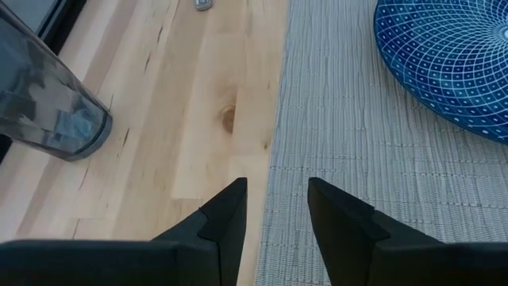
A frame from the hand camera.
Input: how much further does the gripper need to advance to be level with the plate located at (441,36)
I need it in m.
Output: 0.141 meters forward.
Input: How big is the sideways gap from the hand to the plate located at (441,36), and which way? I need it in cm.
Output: Approximately 14.9 centimeters to the right.
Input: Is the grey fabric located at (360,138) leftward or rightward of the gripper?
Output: Right for the grey fabric located at (360,138).
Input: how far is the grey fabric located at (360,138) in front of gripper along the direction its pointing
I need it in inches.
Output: 3.6 inches.
